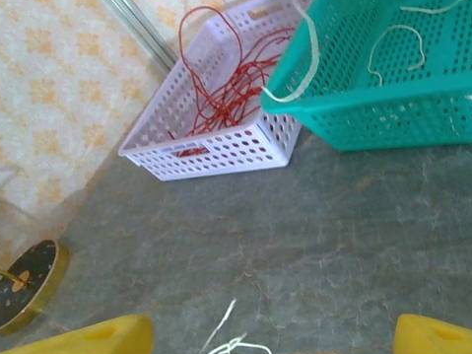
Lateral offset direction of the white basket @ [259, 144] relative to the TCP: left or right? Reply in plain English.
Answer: Relative to my fingers, the white basket @ [259, 144] is on my left.
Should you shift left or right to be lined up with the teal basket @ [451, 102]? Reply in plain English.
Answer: For alignment with the teal basket @ [451, 102], the direction of travel is right.
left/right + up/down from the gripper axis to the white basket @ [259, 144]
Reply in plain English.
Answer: The alignment correction needed for the white basket @ [259, 144] in the end effector's frame is 16 millimetres left and 75 millimetres down.
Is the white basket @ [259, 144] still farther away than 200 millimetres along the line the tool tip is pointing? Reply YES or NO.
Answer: YES.
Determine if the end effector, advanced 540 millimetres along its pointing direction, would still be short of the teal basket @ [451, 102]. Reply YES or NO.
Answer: NO.
